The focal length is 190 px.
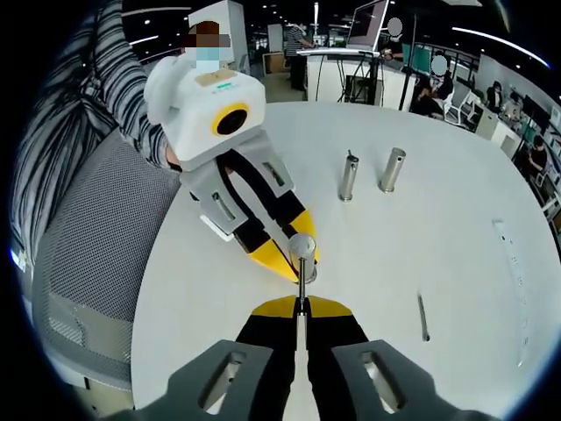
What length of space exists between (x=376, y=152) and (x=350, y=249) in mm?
209

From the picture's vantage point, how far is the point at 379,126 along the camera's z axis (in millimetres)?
368

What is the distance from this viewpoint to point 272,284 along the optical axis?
0.566 feet

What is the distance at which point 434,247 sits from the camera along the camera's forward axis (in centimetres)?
18.0

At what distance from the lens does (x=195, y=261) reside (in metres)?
0.189

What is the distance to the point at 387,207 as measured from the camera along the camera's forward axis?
222mm

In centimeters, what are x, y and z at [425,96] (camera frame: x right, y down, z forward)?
(152.7, -133.9, 137.1)

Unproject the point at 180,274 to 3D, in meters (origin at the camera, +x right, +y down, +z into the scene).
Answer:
(-0.131, 0.072, 0.178)

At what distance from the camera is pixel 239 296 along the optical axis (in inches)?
6.49

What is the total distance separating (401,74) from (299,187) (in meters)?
2.002

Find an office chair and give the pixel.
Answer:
(96, 263)

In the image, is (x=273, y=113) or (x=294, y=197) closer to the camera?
(x=294, y=197)

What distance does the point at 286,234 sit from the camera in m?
0.161

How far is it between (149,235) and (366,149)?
0.401 meters

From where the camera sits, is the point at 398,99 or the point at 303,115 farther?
the point at 398,99

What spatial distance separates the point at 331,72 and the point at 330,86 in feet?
0.551

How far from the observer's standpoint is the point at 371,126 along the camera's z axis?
1.203 ft

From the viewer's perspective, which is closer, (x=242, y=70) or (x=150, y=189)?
(x=150, y=189)
